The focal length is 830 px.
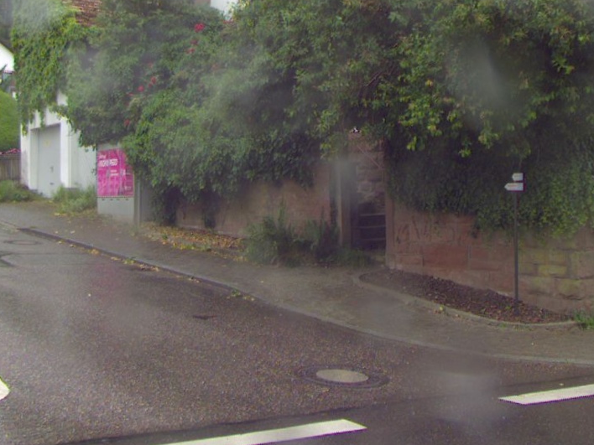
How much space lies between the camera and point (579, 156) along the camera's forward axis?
1027 cm

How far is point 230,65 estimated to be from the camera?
1048 centimetres

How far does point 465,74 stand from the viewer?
9.07 metres

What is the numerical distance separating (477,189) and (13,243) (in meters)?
6.47

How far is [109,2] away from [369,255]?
896cm

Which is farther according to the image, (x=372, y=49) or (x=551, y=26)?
(x=372, y=49)

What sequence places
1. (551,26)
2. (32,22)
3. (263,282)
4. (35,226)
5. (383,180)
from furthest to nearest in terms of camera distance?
(32,22) → (383,180) → (263,282) → (551,26) → (35,226)

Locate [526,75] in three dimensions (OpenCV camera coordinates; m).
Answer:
(2.47, -1.56, 9.29)

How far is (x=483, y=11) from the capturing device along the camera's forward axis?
878 cm

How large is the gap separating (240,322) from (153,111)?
14.2 ft

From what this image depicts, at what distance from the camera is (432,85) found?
909 centimetres

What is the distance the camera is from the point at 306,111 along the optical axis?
10.3 meters

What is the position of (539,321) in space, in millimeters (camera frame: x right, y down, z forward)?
(2698, 1061, 9736)

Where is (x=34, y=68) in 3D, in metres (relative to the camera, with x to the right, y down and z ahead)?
(-7.96, -4.50, 24.18)

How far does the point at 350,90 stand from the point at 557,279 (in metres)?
3.27

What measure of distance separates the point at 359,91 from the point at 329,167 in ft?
10.2

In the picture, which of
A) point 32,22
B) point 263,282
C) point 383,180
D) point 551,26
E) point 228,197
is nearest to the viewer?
point 551,26

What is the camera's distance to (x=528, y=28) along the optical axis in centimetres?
906

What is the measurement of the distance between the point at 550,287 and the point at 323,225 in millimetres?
3908

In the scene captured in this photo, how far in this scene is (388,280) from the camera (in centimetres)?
1116

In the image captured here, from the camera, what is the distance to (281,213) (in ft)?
46.0

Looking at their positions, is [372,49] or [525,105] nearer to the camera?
[525,105]
